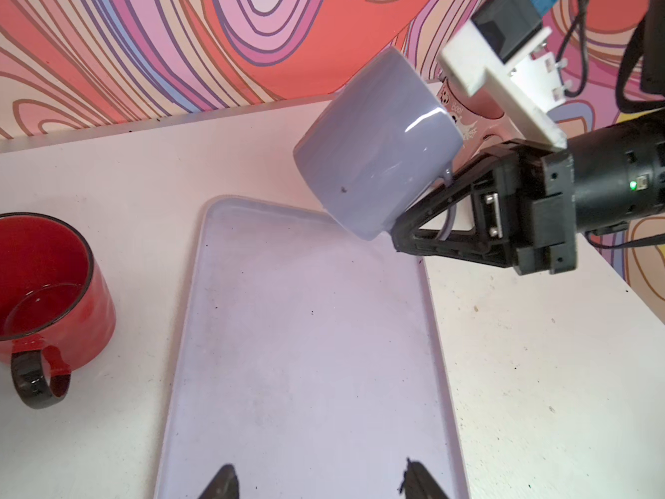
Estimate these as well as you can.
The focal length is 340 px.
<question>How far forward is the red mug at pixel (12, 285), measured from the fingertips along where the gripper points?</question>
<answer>176 millimeters</answer>
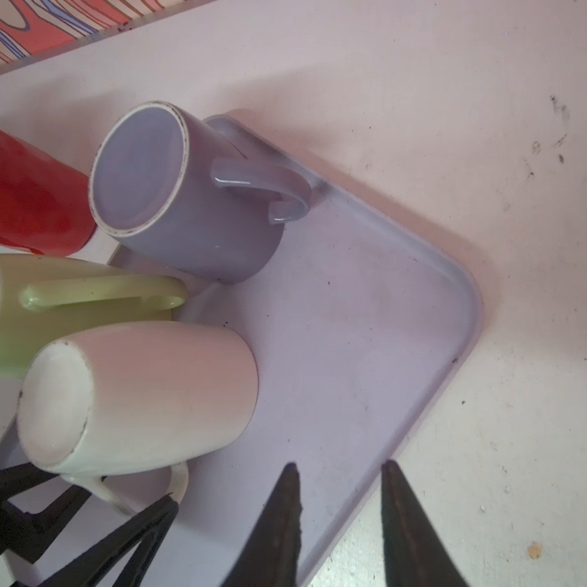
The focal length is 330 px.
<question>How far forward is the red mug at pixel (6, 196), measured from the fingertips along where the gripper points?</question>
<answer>196 millimeters</answer>
